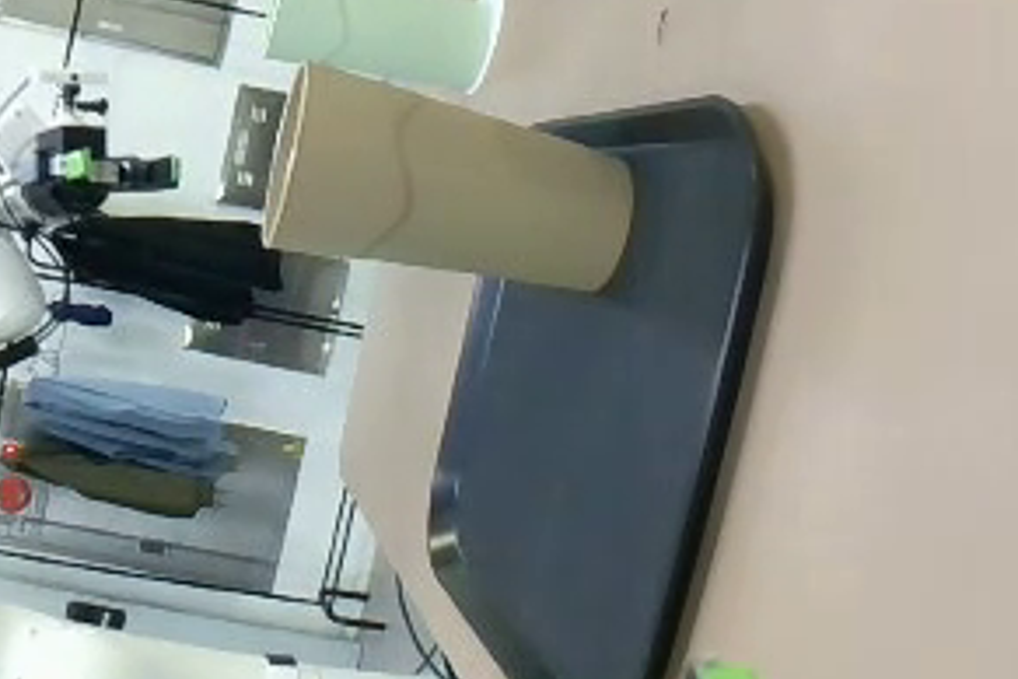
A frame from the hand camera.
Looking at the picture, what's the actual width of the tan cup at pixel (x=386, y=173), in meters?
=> 0.071 m
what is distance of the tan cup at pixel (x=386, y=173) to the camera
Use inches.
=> 20.9 in
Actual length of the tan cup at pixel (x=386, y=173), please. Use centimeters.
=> 16.1 cm
